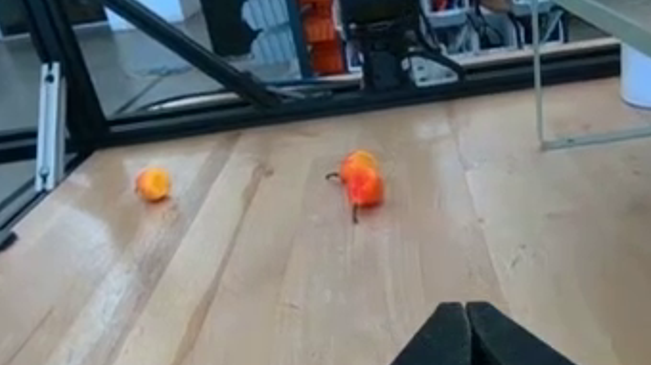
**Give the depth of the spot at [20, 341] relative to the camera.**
roughly 16.8 in

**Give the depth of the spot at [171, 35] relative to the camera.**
roughly 28.8 in

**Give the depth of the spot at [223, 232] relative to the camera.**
roughly 20.4 in

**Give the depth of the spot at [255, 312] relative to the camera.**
roughly 15.8 in

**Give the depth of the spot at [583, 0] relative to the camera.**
roughly 14.1 in

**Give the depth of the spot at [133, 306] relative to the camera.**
roughly 17.3 in

